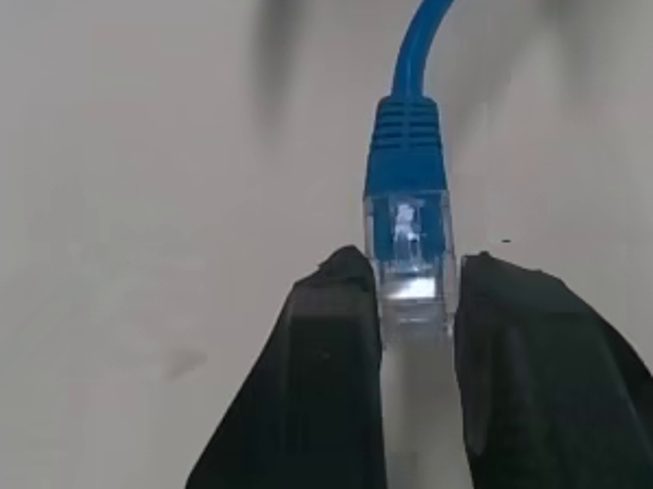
Input: Between the spot at pixel (636, 182) and the spot at pixel (304, 459), which is nearer the lens? Format: JSON
Output: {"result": "spot at pixel (304, 459)"}
Input: Is the spot at pixel (560, 99) or the spot at pixel (304, 439) the nearer one? Format: JSON
Output: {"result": "spot at pixel (304, 439)"}
Input: the depth at the spot at pixel (597, 217) (inches)? Format: JSON
Output: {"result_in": 6}
Input: What depth would a depth sensor at the camera report for the spot at pixel (536, 101) (inches)? Format: JSON
Output: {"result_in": 7}
